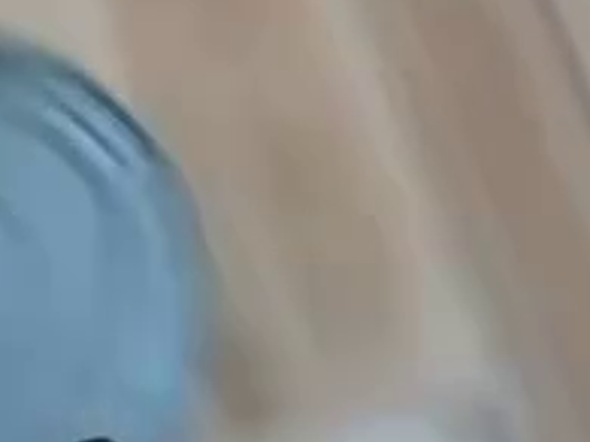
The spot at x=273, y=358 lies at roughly 6.2 in from the camera.
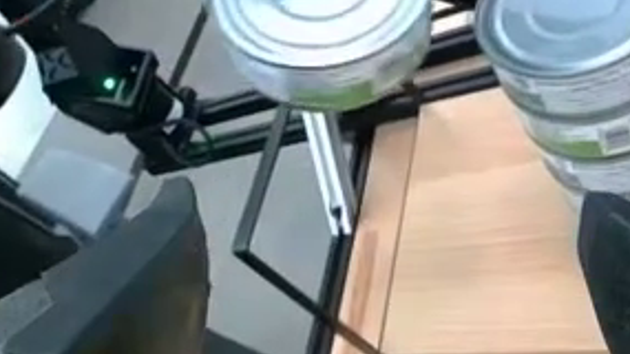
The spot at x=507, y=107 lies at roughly 19.4 in from the camera.
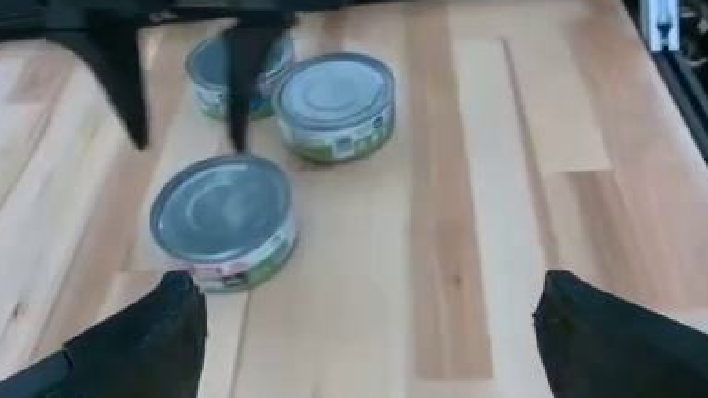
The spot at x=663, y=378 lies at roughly 2.9 in from the camera.
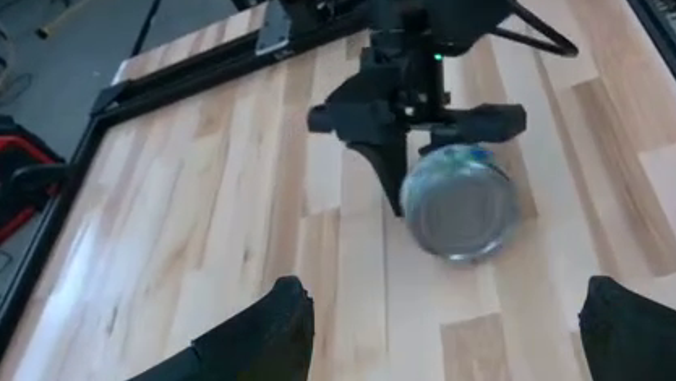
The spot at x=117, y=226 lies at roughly 26.5 in from the camera.
